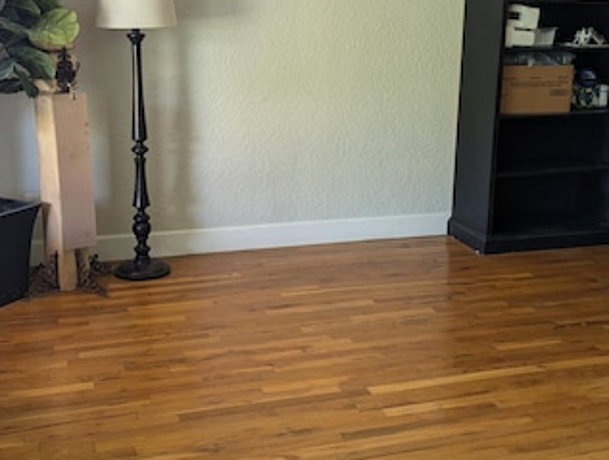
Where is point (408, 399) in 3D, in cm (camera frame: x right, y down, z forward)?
(38, 61, 305)

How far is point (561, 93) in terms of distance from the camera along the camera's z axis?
4.73 meters

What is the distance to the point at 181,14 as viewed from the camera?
14.2ft

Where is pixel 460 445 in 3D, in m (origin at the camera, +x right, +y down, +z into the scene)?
(0.51, 0.70, 2.75)

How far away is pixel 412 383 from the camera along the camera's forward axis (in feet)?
10.4

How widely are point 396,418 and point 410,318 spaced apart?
36.5 inches

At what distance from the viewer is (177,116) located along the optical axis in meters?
4.46

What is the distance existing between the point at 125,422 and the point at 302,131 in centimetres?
226

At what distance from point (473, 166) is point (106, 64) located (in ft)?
6.96

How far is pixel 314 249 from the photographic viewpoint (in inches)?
188

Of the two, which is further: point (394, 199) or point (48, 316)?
point (394, 199)

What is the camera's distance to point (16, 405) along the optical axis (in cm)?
299

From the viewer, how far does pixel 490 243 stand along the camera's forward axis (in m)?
4.70

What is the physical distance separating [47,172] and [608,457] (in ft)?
8.93

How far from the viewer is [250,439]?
2.77 m

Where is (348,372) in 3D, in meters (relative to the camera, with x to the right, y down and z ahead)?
(0.17, 0.55, 3.25)

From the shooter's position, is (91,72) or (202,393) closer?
(202,393)

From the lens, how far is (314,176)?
15.7 ft

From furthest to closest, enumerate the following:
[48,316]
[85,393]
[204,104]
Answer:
1. [204,104]
2. [48,316]
3. [85,393]

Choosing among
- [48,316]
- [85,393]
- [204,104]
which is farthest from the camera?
[204,104]

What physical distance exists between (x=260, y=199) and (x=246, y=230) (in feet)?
0.62

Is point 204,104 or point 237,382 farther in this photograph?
point 204,104

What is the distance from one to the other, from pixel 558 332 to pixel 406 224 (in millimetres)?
1529
